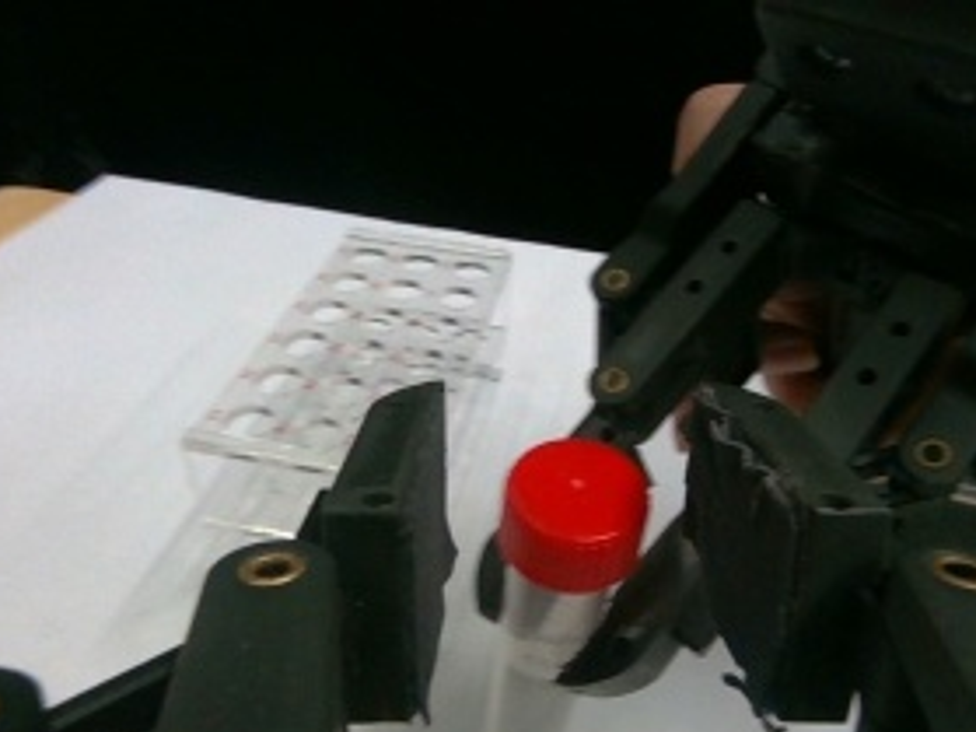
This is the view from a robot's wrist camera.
Operator: Teleop here, how wide is the red cap so I can set the jaws? Answer in a sentence.
Robot: Edge to edge, the red cap spans 0.020 m.
